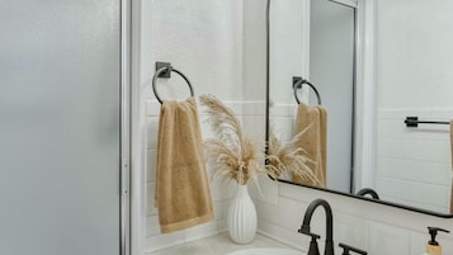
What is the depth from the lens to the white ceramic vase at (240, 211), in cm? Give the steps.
Edges: (242, 184), (242, 244)
Real span across the view ≈ 22.6 cm
Apparent span = 244 − 184 = 60 px
Focal length ≈ 330 px
Depth = focal length × real span ÷ apparent span = 330 × 22.6 ÷ 60 = 124.3 cm
